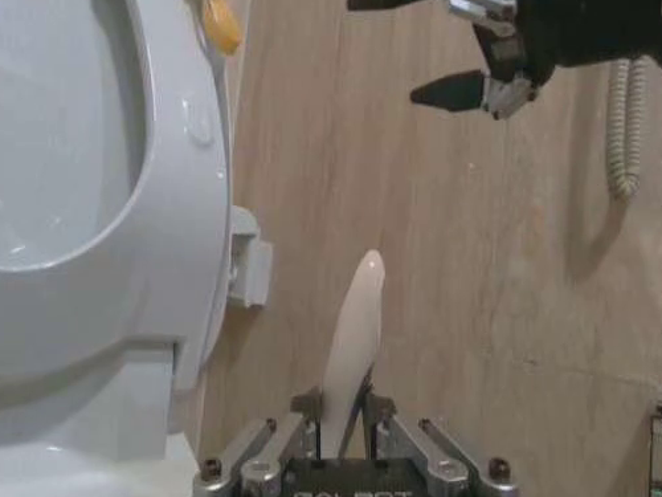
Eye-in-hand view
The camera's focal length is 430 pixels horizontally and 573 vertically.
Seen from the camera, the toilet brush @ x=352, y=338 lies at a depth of 18.4 cm.
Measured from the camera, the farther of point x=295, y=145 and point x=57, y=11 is point x=295, y=145.
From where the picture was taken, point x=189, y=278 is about 40.6 cm away.
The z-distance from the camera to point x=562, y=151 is 56.5 cm.
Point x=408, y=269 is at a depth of 67.3 cm.
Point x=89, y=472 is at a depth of 34.5 cm.
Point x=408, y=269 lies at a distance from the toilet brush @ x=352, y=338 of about 50.1 cm.
